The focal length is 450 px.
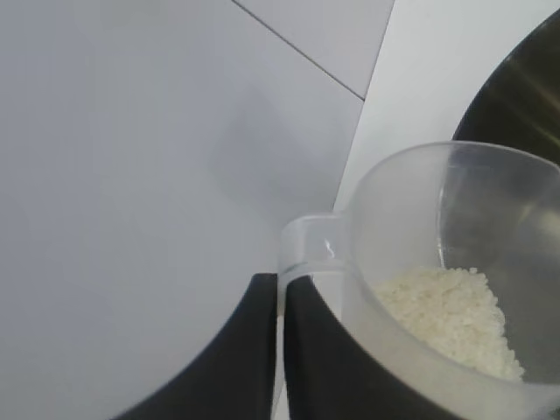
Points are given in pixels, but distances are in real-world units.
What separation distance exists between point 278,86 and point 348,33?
11.6cm

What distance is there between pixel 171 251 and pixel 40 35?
0.576 feet

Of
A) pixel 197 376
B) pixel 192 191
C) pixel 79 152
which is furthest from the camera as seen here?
pixel 192 191

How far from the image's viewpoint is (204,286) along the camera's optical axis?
383 mm

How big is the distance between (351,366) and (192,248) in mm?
311

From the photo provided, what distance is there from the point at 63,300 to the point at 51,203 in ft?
0.23

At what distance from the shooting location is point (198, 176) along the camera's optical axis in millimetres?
371

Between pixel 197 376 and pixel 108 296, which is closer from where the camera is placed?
pixel 197 376

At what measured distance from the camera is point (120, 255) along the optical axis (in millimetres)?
333

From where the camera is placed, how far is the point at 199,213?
374 mm

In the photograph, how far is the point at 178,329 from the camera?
0.37 metres

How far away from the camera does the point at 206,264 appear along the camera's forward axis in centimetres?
38.2

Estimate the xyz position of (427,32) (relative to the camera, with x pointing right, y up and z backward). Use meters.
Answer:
(0.140, 0.161, -0.447)

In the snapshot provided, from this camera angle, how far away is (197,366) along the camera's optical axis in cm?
7.5

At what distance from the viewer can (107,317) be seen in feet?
1.08

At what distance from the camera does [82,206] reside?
0.31 meters

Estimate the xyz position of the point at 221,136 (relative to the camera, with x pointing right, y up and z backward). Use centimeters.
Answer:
(-5.5, 5.1, -38.2)

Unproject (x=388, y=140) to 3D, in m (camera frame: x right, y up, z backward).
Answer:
(0.101, 0.055, -0.447)

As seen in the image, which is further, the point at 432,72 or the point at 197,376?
the point at 432,72

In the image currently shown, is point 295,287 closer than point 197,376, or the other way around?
point 197,376

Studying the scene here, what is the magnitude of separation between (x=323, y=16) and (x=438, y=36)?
0.372 feet

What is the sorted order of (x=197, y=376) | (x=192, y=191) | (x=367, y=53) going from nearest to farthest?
1. (x=197, y=376)
2. (x=192, y=191)
3. (x=367, y=53)

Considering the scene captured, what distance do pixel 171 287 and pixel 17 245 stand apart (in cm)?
11.7
